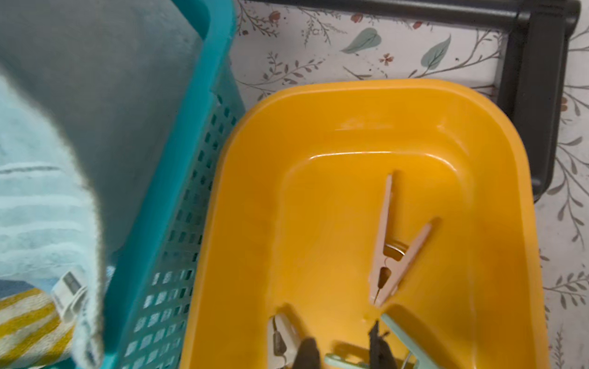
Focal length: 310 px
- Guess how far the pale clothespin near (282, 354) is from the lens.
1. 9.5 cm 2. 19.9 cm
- 2.
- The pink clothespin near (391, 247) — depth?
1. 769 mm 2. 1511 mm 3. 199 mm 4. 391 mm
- 3.
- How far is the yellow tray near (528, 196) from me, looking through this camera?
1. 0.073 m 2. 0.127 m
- 2.
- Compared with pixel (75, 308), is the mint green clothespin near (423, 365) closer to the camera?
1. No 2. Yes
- 1.
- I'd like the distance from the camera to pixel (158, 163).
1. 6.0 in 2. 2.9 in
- 1.
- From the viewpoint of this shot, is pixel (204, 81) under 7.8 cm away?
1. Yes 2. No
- 2.
